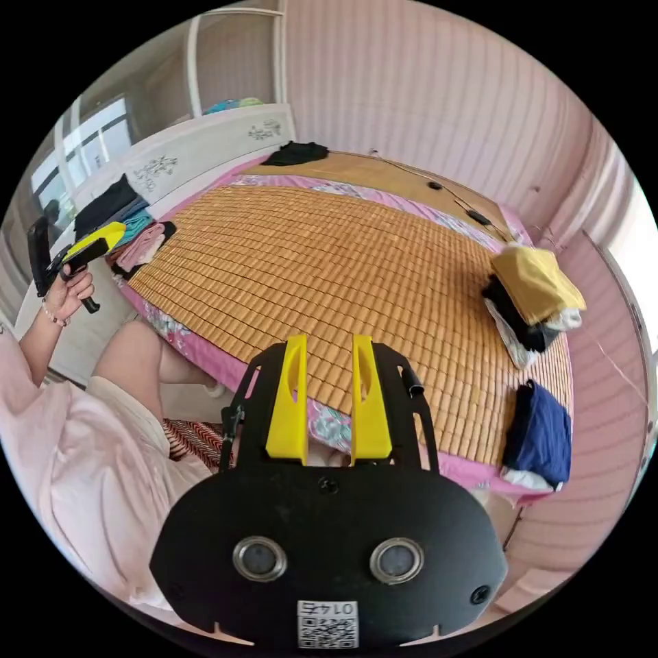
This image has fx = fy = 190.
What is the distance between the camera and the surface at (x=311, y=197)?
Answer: Around 0.595 m.
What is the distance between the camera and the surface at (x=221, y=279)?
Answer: Around 0.398 m.
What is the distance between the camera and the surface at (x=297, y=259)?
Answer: Around 0.429 m.
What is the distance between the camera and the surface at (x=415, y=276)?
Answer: Around 0.409 m.
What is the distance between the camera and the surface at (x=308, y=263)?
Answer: Around 0.422 m.
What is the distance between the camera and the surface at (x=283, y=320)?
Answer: Around 0.347 m.
